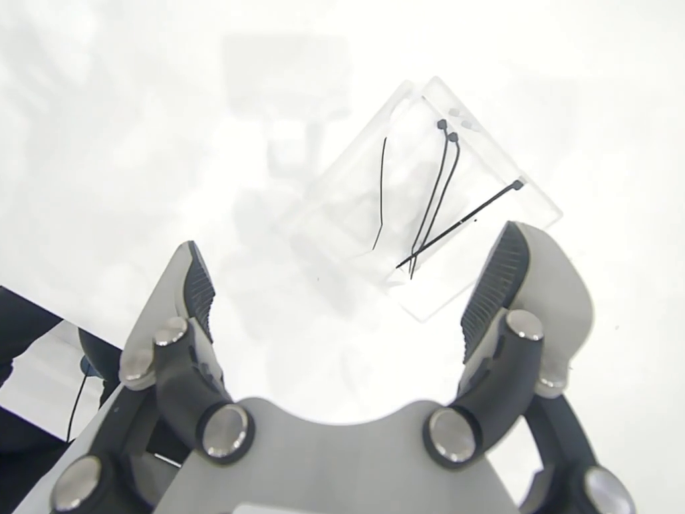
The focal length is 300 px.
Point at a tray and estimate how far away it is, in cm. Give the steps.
Location: (336, 206)
Endpoints: (353, 268), (494, 139)
Size in the image = √((494 − 353)² + (268 − 139)²) = 191 px
Real size ≈ 11.8 cm
Distance = focal length × real size / size in the image = 300 × 11.8 / 191 = 18.5 cm
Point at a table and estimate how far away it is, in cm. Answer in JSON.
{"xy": [555, 26], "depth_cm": 14.8}
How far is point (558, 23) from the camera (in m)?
0.147
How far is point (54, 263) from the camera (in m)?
0.212
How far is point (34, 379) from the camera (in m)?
1.221
